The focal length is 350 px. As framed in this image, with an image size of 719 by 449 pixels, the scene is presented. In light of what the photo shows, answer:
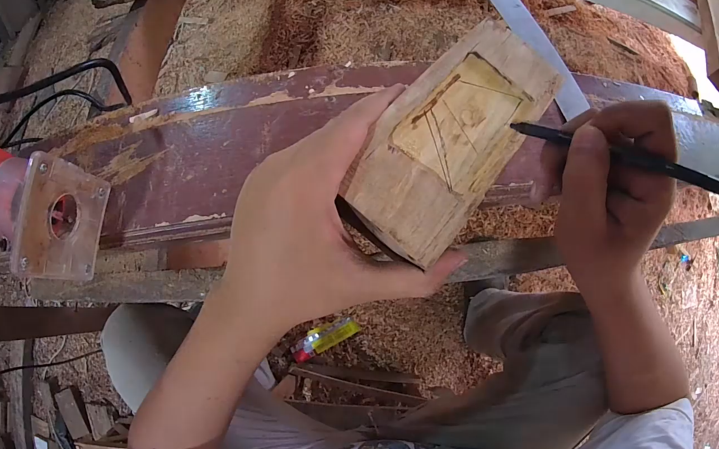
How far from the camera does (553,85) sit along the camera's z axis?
0.634ft

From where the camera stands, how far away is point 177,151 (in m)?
0.234

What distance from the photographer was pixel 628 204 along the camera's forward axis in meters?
0.141

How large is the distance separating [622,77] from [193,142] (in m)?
1.096

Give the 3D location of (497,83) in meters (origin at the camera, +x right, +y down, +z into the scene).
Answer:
(0.087, -0.092, 0.196)

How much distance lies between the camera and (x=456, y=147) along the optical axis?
18.8cm

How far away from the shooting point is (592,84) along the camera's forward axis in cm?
27.6

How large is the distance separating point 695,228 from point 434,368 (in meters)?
0.679

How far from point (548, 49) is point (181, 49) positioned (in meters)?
1.001

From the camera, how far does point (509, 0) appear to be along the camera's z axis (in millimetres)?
278

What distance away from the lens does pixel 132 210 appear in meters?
0.225

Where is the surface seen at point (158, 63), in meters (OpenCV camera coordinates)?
(-0.298, -0.232, 0.396)

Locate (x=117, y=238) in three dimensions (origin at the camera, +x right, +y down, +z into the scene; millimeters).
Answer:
(-197, 9, 227)

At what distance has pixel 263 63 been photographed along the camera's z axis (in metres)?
0.764

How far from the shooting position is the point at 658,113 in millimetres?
110
